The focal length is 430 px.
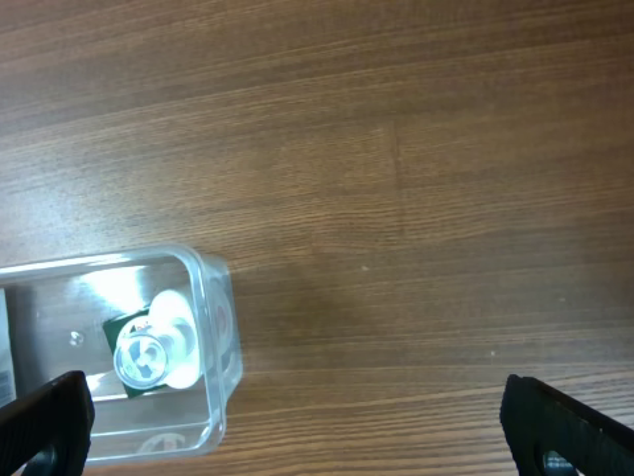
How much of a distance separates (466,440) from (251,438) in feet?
0.57

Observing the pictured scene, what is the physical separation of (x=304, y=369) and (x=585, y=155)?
0.28 metres

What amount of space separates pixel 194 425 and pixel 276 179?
218mm

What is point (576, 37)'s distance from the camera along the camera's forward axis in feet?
1.10

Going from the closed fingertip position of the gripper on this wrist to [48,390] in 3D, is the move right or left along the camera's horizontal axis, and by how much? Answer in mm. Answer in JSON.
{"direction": "left", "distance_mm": 48}

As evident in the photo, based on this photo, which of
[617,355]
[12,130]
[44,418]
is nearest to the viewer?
[44,418]

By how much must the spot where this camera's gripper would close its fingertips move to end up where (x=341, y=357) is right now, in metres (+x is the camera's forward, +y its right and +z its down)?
(0.256, 0.022, 0.063)

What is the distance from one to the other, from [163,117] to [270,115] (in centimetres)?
9.4

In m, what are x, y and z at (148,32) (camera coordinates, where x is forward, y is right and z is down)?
(0.367, -0.147, -0.179)

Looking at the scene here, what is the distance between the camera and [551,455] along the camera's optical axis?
0.268 feet

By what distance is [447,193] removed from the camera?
344mm

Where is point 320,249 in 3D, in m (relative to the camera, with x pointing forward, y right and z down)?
(0.352, 0.003, 0.009)

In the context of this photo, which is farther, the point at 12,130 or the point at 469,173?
the point at 12,130

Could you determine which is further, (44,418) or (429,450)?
(429,450)

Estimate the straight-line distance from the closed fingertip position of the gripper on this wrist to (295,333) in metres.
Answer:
0.26

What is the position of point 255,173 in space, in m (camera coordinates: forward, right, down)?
(0.358, -0.052, -0.054)

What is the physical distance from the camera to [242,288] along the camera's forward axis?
35.8 cm

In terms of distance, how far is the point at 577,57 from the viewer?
0.34 metres

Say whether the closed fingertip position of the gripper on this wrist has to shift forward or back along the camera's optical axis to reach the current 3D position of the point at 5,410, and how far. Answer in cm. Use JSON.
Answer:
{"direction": "back", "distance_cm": 2.5}

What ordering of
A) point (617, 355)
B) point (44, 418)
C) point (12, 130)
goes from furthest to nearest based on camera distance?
point (12, 130) → point (617, 355) → point (44, 418)

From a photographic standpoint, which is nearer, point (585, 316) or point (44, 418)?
point (44, 418)

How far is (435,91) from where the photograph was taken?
0.35 m

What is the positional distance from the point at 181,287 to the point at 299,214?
0.383 ft

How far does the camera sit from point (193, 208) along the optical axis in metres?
0.36

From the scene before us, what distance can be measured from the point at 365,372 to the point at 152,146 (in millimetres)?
262

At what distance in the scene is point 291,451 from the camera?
35.4 centimetres

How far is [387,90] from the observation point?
349 mm
